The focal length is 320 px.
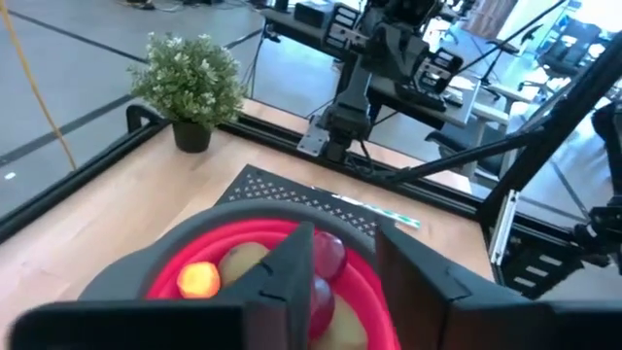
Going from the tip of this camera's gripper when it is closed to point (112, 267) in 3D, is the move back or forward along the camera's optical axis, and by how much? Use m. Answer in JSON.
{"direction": "forward", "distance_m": 0.085}

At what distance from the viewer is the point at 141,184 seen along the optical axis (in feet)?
1.757

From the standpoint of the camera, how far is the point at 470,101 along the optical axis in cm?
109.8

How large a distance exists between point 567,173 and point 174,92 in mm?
3539

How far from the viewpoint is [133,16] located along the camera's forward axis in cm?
351.1

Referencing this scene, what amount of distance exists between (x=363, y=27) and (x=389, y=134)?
1.821m

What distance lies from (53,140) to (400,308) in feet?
7.413

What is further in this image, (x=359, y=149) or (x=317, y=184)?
(x=359, y=149)

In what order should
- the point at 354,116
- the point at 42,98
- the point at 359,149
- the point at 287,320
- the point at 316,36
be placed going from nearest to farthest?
the point at 287,320, the point at 354,116, the point at 359,149, the point at 316,36, the point at 42,98

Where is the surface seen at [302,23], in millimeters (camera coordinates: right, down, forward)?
(-37, -526, 1067)

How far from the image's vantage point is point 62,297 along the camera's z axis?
37.0 cm

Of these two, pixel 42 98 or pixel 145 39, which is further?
pixel 145 39

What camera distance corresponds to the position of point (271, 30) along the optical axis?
1.142 m

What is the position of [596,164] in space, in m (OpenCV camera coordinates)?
(2.915, -0.139, 3.208)

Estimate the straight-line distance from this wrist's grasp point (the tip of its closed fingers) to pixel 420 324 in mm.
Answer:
43

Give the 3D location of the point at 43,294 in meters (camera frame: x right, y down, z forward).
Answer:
(-0.320, 0.137, 0.368)

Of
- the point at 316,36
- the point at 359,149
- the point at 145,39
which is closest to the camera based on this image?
the point at 359,149

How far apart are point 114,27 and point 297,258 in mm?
3958

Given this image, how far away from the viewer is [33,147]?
5.529 ft

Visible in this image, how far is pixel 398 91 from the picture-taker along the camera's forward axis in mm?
983

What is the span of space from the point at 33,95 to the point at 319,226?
258.4 cm

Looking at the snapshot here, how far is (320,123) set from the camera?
78.7cm

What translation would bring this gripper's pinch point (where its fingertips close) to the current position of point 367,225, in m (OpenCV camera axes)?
(0.059, 0.041, 0.292)

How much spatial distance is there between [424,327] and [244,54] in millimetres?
3536

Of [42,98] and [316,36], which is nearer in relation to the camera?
[316,36]

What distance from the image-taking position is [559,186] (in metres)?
2.737

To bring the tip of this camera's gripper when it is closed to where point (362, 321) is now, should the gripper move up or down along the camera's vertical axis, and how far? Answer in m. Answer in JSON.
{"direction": "down", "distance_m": 0.096}
